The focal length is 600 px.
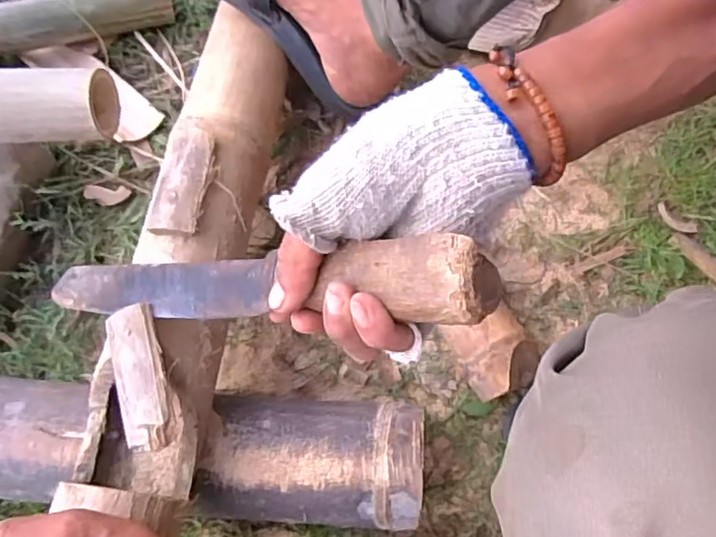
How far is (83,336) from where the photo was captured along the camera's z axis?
0.630 meters

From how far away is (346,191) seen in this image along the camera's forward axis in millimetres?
270

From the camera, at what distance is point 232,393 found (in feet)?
1.860

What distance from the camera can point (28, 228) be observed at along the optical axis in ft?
2.128

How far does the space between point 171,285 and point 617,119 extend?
1.021ft

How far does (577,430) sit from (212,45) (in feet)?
1.811

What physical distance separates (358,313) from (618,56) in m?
0.185

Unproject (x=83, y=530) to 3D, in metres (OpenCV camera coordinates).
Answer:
(-0.164, 0.159, 0.370)

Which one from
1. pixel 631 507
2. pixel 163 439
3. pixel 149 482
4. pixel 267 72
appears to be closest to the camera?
pixel 631 507

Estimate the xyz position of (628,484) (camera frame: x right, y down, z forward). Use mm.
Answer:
(75, 60, 157)

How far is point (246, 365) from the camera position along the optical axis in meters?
0.595

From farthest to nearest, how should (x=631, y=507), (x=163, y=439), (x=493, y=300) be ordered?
(x=163, y=439) > (x=493, y=300) > (x=631, y=507)

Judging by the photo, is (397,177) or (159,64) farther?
(159,64)

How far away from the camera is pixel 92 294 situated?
0.513 m

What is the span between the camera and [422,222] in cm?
27.7

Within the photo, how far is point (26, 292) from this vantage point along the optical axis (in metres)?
0.662

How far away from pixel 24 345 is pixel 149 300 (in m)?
0.270

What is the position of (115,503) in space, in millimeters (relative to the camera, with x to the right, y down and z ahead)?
(-160, 158, 409)

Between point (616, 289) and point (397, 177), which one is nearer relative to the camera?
point (397, 177)

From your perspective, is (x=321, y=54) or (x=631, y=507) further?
(x=321, y=54)

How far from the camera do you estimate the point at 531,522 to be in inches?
7.27

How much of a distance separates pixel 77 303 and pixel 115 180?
21.1 centimetres

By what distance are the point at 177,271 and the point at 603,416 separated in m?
0.332
